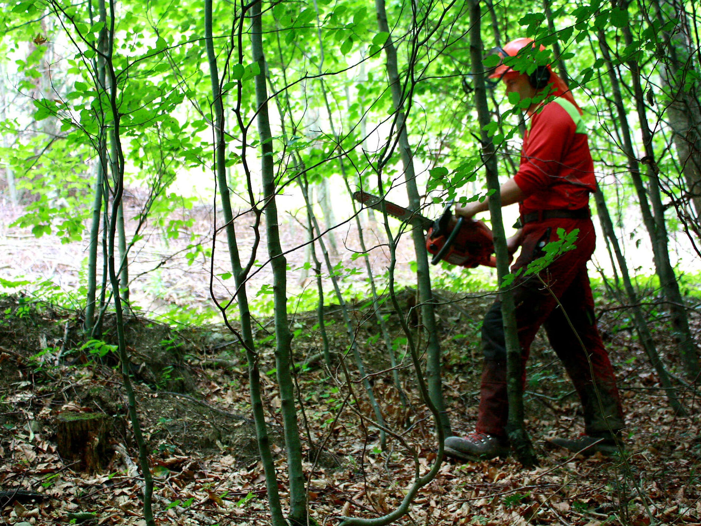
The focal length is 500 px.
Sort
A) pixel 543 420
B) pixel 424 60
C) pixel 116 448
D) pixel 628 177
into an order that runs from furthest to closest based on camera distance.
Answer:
pixel 628 177 > pixel 424 60 > pixel 543 420 > pixel 116 448

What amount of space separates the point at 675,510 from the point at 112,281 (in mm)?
2464

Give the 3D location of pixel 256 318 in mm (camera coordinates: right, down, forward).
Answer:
(-1010, 598, 5378)

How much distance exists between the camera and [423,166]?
8.06m

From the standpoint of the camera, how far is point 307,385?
13.6ft

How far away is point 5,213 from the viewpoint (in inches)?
533

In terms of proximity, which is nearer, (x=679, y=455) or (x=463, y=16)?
(x=679, y=455)

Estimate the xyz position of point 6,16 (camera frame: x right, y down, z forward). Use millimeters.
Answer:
(-2582, -1850, 3724)

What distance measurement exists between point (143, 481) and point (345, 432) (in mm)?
1392

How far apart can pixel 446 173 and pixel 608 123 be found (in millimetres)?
4618

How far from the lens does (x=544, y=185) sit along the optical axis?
291 cm

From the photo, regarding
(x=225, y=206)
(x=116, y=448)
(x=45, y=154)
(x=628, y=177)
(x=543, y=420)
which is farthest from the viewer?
(x=628, y=177)

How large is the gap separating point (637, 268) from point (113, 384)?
4155 millimetres

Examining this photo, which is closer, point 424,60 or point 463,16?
point 463,16

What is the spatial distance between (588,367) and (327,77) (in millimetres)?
4539

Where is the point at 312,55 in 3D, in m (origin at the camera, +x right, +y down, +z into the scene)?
(-0.41, -2.19, 5.26)

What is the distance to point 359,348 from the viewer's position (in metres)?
4.76

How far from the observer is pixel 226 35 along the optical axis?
1.79m

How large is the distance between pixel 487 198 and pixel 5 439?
306 cm

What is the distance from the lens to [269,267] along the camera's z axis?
35.5 feet

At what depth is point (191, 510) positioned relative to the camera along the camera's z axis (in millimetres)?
2284

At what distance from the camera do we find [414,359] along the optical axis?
158 centimetres

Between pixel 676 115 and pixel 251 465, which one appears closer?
pixel 251 465
